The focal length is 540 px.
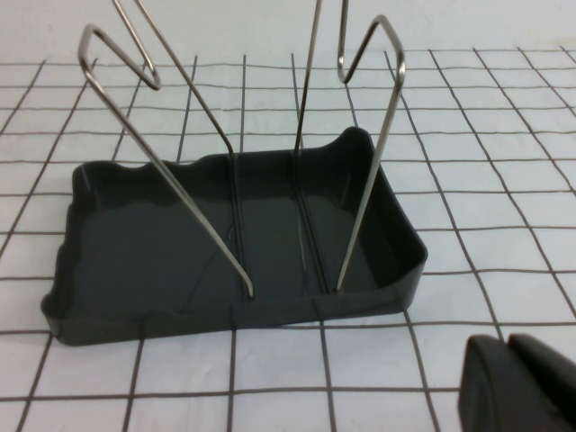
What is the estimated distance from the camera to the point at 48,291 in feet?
1.05

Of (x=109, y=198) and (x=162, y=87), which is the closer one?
(x=109, y=198)

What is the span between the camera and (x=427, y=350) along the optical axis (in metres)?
0.30

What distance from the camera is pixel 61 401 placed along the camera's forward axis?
267 millimetres

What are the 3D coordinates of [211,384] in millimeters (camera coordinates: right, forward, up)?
(-37, 276, -79)

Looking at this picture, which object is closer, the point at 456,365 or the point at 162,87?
the point at 456,365

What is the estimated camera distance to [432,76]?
54.0 centimetres

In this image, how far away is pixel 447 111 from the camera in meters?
0.49

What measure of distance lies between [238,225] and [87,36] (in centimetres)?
29.0

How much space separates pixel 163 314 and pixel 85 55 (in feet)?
1.16

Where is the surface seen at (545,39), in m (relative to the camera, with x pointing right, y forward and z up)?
(0.283, 0.600, 0.206)

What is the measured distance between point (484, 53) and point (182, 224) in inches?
15.55

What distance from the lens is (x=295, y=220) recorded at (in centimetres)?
37.5

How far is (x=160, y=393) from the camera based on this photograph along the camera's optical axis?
0.890ft

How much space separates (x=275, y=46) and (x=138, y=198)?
264mm

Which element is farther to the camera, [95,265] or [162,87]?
[162,87]

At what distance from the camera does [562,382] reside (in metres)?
0.09
